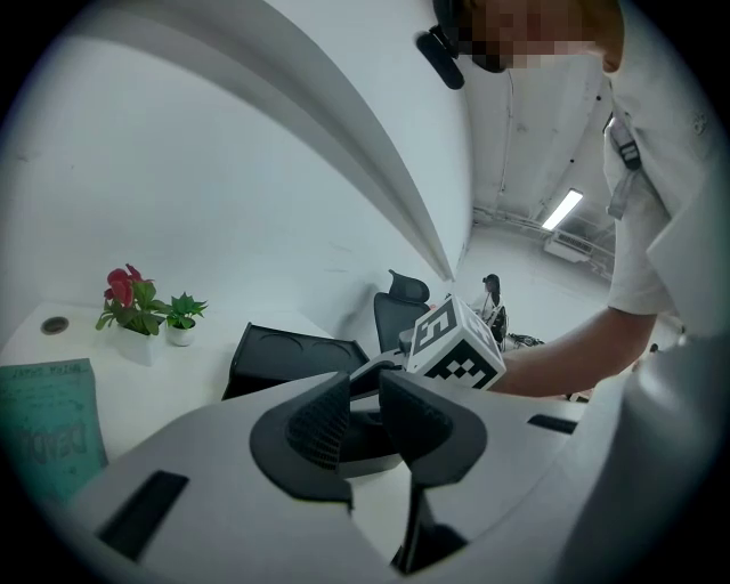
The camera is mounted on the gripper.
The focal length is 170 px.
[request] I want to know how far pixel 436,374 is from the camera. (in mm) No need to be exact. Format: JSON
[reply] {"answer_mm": 121}
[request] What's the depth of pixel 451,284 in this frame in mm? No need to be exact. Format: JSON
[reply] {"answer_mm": 3842}
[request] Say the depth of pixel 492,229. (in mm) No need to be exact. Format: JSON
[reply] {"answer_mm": 3582}
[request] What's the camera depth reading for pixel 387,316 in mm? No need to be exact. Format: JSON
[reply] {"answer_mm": 836}
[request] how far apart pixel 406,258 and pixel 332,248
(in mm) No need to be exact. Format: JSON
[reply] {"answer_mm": 814}
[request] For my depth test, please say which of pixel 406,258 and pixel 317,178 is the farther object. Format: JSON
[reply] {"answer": "pixel 406,258"}
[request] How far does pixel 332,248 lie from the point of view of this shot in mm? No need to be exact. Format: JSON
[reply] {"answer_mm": 685}
